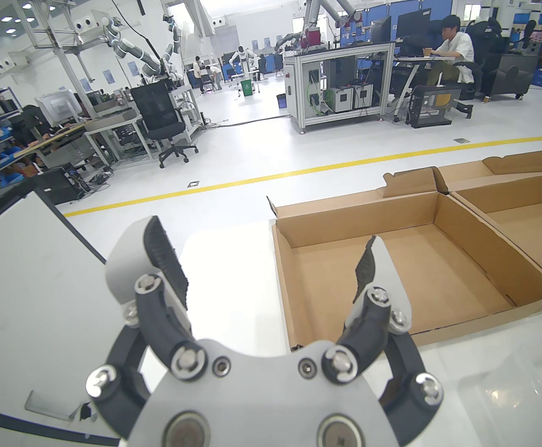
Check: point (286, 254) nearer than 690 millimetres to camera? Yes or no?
yes

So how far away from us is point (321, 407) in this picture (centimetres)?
5.1 centimetres or so.

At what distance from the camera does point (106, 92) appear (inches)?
I'd estimate 135.0 inches.

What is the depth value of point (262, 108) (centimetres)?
I'd estimate 422.3 centimetres.

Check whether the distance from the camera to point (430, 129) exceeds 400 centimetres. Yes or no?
no

